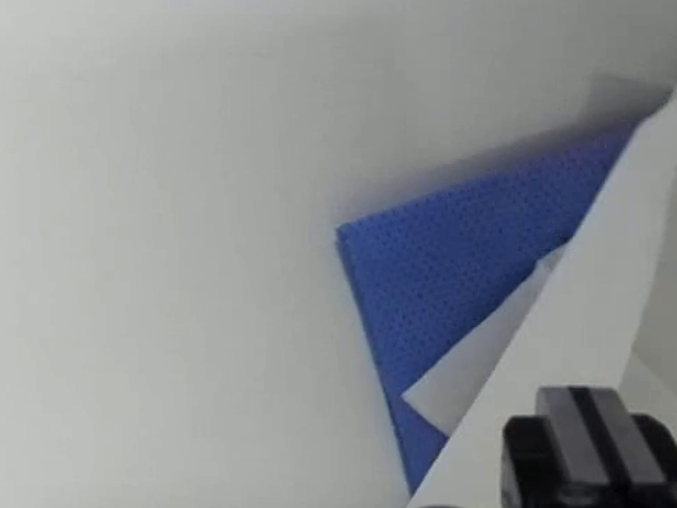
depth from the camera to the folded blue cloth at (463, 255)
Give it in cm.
32.5 centimeters
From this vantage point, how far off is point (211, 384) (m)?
0.340 meters
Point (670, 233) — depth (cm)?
32.9 centimeters
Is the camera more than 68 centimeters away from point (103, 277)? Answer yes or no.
no
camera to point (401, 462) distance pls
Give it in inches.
14.7 inches
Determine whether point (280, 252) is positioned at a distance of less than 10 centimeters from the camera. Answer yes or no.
no
